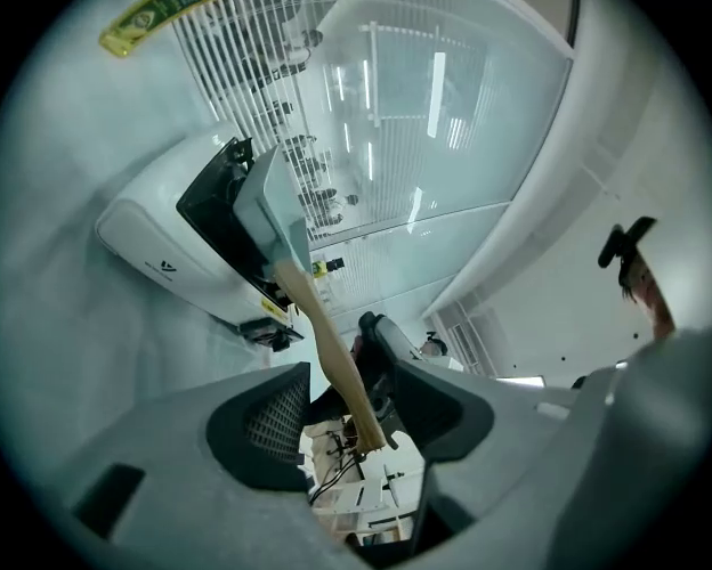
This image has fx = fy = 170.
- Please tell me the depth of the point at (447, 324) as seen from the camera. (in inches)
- approx. 124.9 inches
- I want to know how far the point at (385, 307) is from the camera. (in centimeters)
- approx. 210.5 centimeters
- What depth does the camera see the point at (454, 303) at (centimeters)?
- approx. 309.9 centimeters
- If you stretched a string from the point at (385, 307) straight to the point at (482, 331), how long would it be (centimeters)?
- approx. 208.5 centimeters
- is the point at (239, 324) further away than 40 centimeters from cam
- no
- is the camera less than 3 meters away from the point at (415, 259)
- yes
